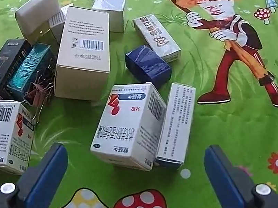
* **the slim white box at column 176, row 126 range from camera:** 6.9 inches
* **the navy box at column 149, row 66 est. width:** 1.4 inches
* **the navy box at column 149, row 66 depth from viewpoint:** 8.8 inches
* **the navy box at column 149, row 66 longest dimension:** 2.0 inches
